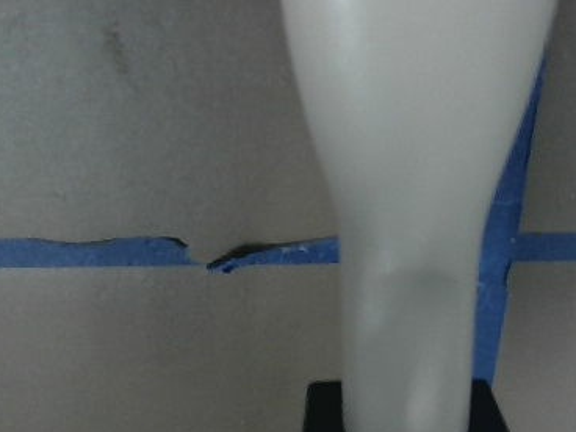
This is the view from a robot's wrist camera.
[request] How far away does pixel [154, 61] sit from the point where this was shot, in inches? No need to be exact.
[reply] 7 inches
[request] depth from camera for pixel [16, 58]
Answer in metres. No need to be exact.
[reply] 0.17 metres
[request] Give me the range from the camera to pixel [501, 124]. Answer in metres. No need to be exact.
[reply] 0.11 metres
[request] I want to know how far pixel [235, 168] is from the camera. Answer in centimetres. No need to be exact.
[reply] 18 centimetres
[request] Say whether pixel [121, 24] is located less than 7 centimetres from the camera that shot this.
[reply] No
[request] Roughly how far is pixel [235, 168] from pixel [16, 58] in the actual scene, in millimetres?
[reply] 56 millimetres
